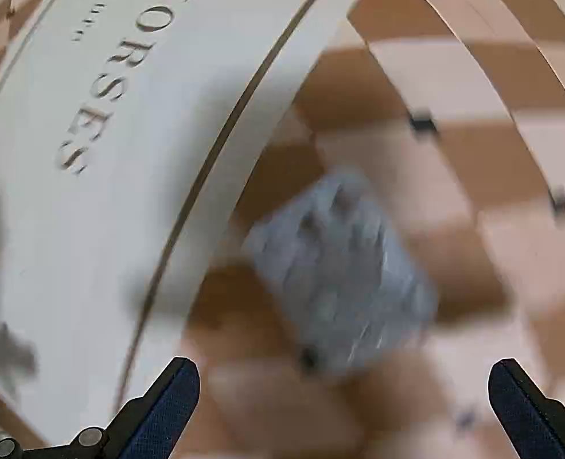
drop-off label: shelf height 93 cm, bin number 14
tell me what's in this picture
a blurry silvery-grey packet lies on a brown and pale checkered surface, next to a pale panel with dark lettering, with two dark gripper fingers at the bottom.

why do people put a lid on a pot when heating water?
it keeps the heat in so the water boils faster.

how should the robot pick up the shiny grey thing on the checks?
grip it gently by its edges so it doesn't get crushed or bent.

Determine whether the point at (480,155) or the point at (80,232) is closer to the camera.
the point at (480,155)

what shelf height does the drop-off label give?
93 cm

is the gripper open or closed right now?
it's open, with its two fingers well apart.

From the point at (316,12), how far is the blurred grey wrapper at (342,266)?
approx. 160 mm

